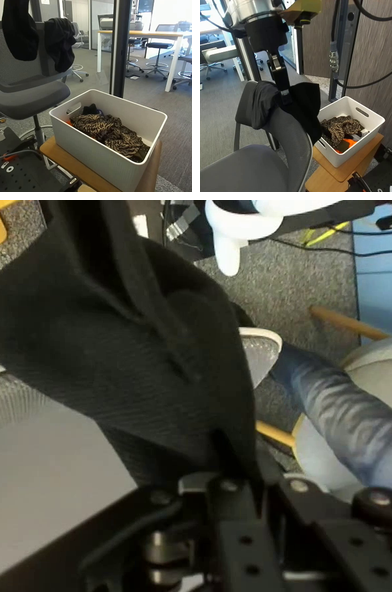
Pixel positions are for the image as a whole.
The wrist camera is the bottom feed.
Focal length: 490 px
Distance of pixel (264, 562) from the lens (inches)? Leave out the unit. 3.7
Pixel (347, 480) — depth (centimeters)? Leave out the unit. 127.2
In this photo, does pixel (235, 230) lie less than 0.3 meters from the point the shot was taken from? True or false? False.
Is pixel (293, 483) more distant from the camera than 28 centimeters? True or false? False.
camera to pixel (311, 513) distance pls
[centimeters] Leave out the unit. 12.1
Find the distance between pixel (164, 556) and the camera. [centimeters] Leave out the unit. 12.0
